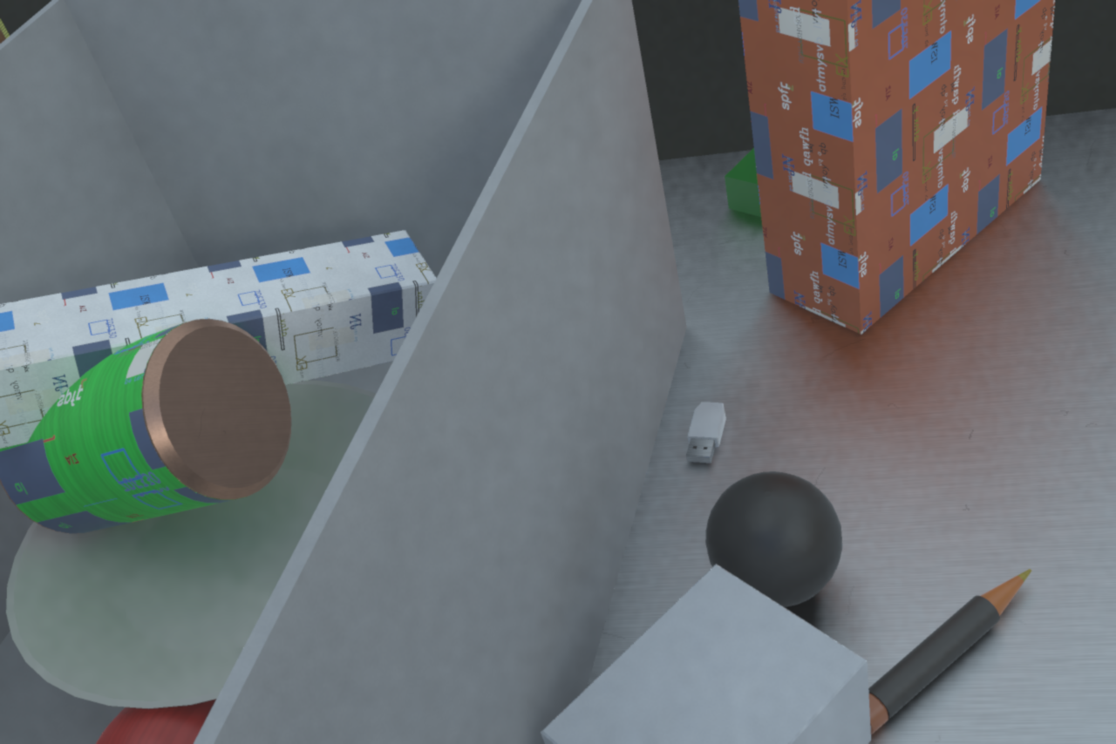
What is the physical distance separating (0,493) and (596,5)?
36.7cm

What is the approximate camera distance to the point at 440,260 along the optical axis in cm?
66.0

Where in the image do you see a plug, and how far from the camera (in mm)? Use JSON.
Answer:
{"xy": [705, 431], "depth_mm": 581}

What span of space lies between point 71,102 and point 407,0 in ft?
0.636

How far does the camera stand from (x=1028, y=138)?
65.6 cm

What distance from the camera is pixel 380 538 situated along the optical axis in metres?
0.313

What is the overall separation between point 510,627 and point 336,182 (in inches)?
12.59

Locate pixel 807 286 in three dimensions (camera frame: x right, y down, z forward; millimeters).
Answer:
(134, -46, 630)

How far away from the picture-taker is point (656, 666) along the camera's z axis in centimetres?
43.1

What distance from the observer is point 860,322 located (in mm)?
615

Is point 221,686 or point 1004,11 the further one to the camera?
point 1004,11

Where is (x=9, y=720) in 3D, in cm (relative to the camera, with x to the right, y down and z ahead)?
(-25.1, 16.0, 54.0)

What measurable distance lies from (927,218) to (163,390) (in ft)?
1.287

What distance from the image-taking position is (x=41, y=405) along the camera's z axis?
1.564ft

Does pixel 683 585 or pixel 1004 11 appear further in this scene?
pixel 1004 11

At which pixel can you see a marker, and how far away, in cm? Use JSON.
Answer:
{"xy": [939, 651], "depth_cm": 46.0}

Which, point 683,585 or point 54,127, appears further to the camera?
point 54,127

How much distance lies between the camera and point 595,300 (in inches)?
19.29

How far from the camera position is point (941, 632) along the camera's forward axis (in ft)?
1.528
